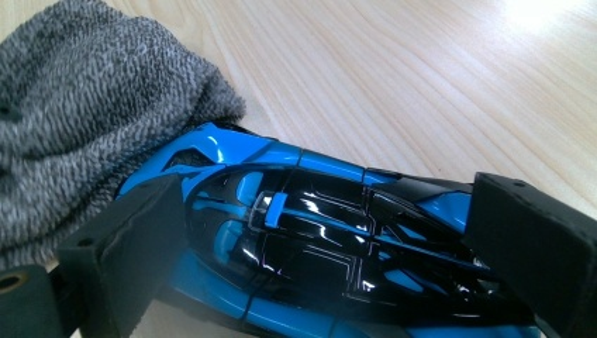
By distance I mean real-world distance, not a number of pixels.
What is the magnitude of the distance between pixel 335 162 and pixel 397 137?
0.053 meters

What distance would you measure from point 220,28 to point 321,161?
0.416 ft

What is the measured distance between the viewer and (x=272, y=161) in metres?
0.111

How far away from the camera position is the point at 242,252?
9.1 cm

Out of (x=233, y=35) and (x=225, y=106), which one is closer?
(x=225, y=106)

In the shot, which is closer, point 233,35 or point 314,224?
point 314,224

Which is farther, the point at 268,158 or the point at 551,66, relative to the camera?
the point at 551,66

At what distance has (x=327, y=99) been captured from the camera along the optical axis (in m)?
0.163

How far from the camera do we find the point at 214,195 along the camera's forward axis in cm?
10.4

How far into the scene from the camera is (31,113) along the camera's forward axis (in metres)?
0.114

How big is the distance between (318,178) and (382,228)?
0.089ft

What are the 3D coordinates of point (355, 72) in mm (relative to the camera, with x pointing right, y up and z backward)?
(33, 55, -174)

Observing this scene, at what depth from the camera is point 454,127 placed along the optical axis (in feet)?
0.514

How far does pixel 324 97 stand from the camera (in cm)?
16.3

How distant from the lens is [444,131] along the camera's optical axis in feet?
0.509

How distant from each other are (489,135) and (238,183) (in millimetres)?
130

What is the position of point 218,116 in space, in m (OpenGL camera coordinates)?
(-0.036, 0.024, -0.141)
